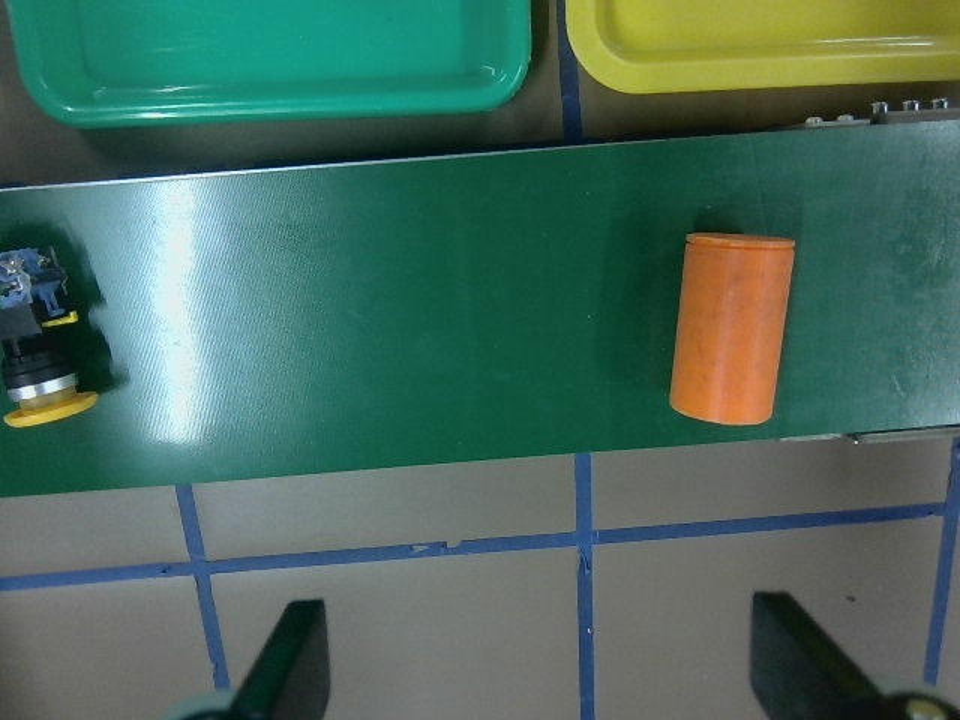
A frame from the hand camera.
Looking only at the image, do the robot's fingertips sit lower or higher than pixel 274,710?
Higher.
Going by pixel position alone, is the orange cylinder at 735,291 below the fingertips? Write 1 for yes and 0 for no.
0.
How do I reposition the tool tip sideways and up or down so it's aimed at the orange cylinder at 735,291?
Right 98 mm and up 75 mm.
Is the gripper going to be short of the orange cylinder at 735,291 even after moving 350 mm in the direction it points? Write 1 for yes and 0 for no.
0
